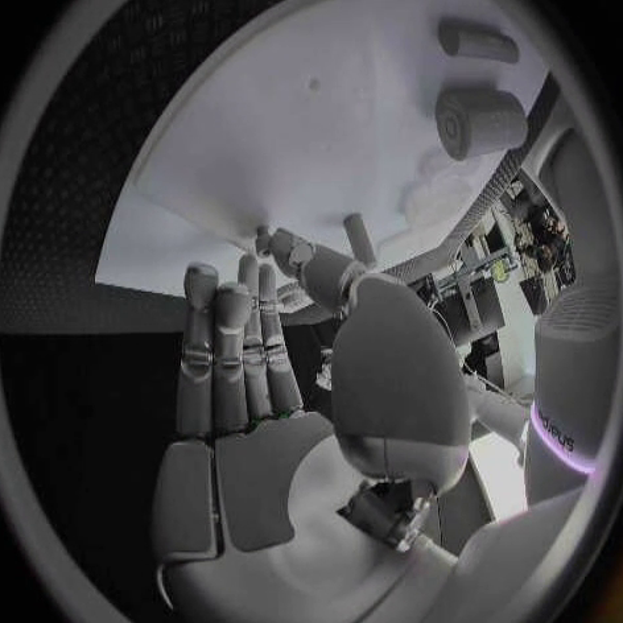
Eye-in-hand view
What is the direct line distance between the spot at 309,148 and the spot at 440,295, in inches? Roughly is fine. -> I get 51 in.
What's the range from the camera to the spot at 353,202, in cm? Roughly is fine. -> Maybe 14 cm.
